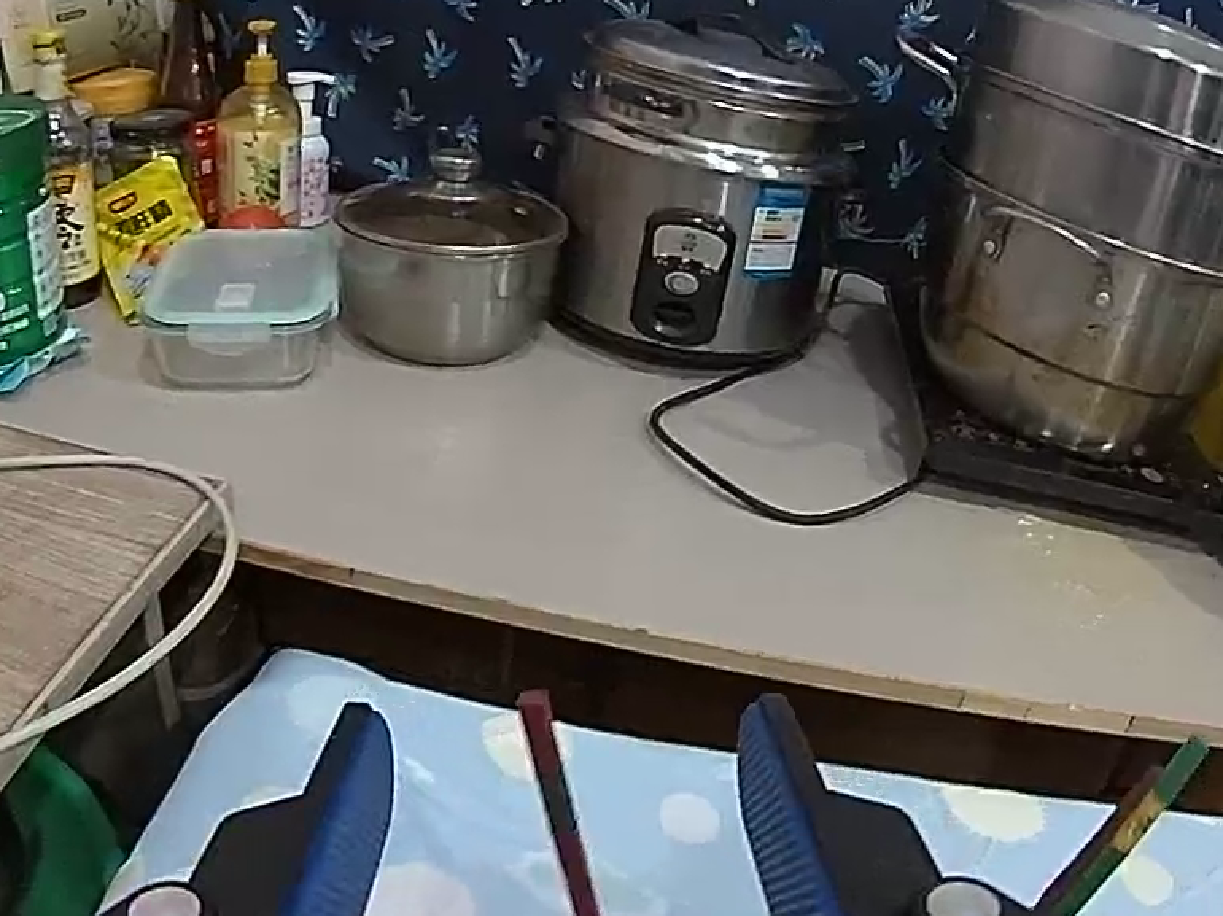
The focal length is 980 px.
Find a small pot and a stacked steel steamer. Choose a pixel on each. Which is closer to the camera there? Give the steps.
Small pot: pixel (449, 263), depth ≈ 72.4 cm
Stacked steel steamer: pixel (1117, 231), depth ≈ 57.1 cm
Comparison: 57.1 < 72.4
Answer: stacked steel steamer
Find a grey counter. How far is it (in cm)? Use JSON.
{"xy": [560, 517], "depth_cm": 61.7}
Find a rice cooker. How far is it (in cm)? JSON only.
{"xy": [695, 199], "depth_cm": 71.9}
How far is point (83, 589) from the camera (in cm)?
46.3
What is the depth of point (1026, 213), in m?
0.606
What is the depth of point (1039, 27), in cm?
56.8
